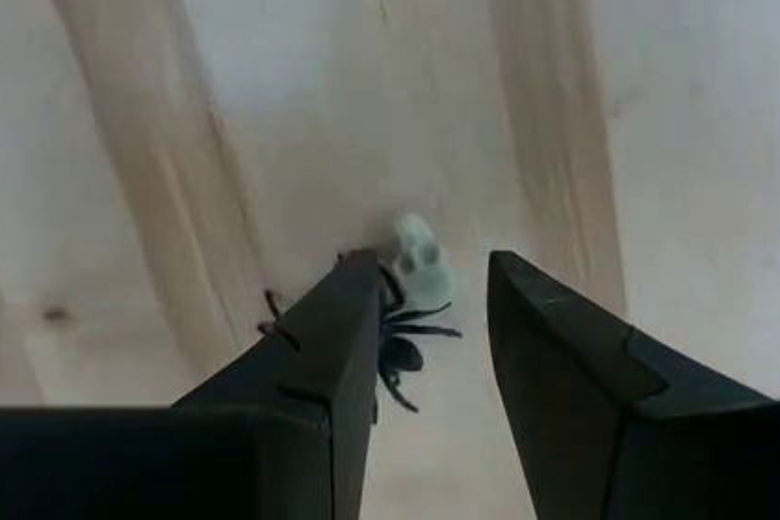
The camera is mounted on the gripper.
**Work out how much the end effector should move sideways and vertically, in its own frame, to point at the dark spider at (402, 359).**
left 0.008 metres / down 0.027 metres

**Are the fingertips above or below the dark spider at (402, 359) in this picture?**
above

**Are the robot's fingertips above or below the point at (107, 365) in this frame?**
above

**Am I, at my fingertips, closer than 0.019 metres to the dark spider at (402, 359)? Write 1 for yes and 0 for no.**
0

